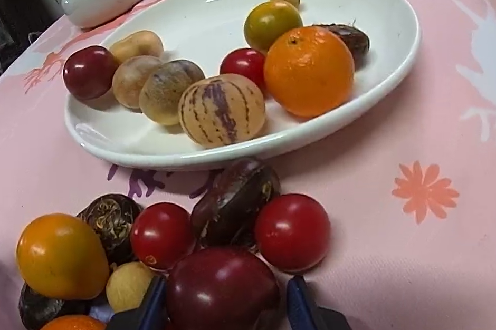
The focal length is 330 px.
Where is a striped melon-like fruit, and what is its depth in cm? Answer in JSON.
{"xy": [221, 110], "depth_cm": 13.8}
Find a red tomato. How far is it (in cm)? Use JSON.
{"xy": [292, 231], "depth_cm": 11.5}
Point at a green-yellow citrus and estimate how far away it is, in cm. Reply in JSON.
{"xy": [273, 23], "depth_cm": 17.9}
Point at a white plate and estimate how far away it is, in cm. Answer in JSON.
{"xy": [402, 68], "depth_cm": 12.8}
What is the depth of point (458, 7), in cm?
19.5
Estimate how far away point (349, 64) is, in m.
0.137
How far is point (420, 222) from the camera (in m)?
0.124
